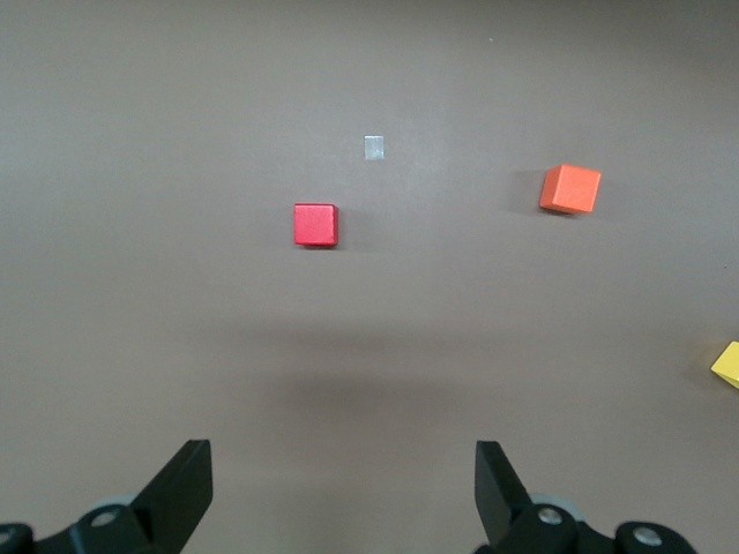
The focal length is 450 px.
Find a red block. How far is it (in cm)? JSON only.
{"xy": [316, 219], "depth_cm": 53.4}
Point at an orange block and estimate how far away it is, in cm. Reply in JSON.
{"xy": [570, 185], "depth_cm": 52.3}
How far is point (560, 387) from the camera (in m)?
0.607
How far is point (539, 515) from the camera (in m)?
0.105
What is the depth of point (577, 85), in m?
0.557
